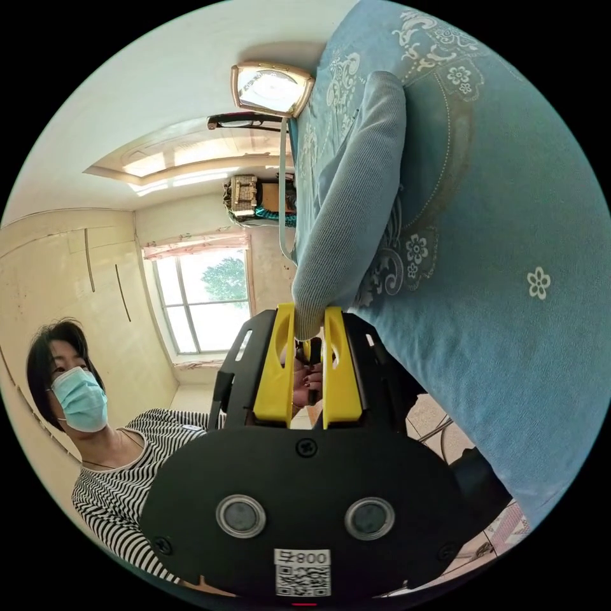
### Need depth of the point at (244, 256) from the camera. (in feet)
11.9 feet

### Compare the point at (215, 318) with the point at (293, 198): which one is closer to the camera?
The point at (293, 198)

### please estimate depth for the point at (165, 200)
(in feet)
8.7 feet

